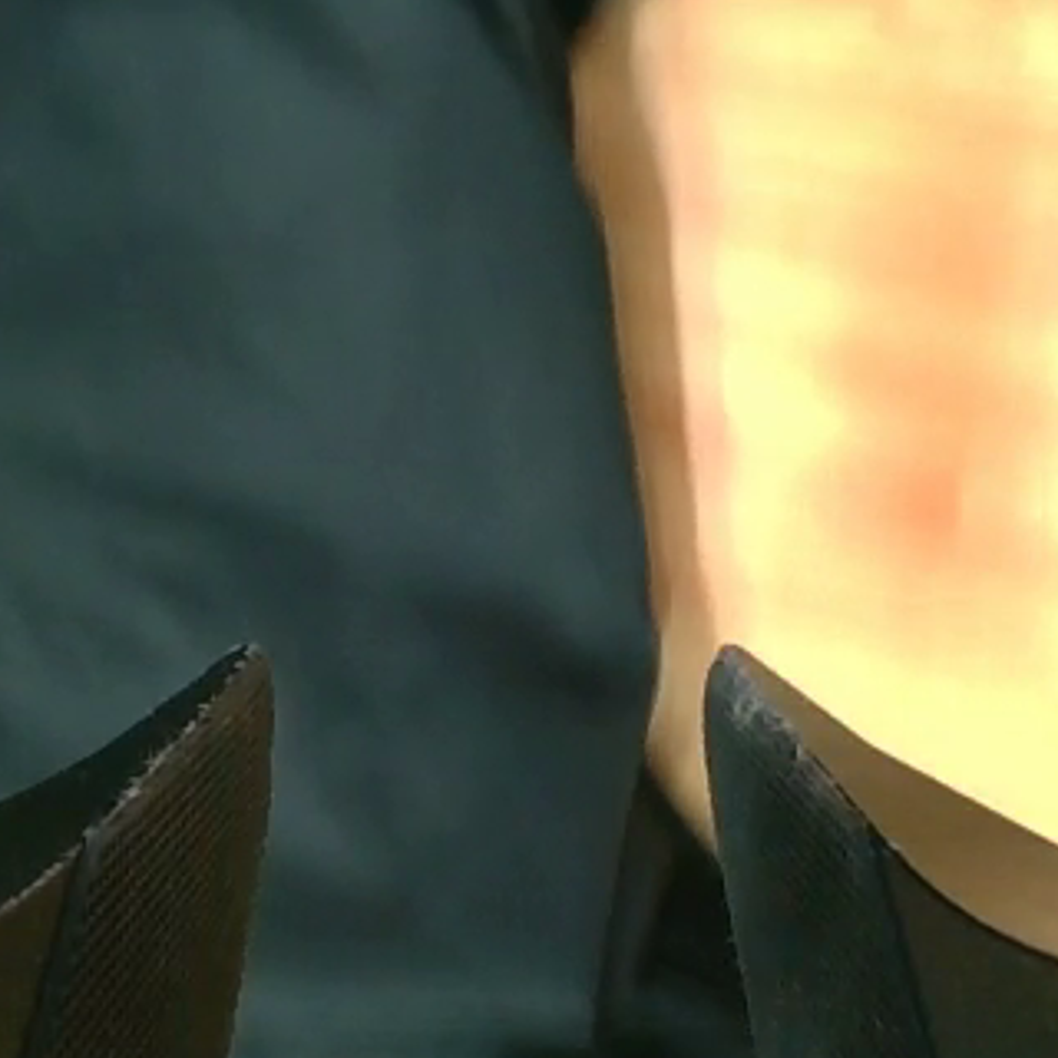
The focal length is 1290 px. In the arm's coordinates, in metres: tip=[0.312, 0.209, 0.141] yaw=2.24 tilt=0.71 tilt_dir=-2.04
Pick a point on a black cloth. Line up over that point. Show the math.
Black cloth: pixel (97, 87)
Where the gripper would land: (700, 482)
Gap right in the image ≈ -0.139 m
Gap up in the image ≈ 0.083 m
Image right, in the arm's axes = (cos(yaw), sin(yaw)) = (cos(2.24), sin(2.24)) = (-0.620, 0.784)
Image up, in the arm's axes = (-sin(yaw), cos(yaw)) = (-0.784, -0.620)
Move = gap right · image right + gap up · image up = -0.139 · (-0.620, 0.784) + 0.083 · (-0.784, -0.620) = (0.021, -0.160) m
Target = tip + move = (0.312, 0.209) + (0.021, -0.160) = (0.333, 0.049) m
Length of the move = √(0.021² + (-0.160)²) = 0.161 m
Lined up already (within 0.02 m)? 0.161 ≥ 0.02, so no
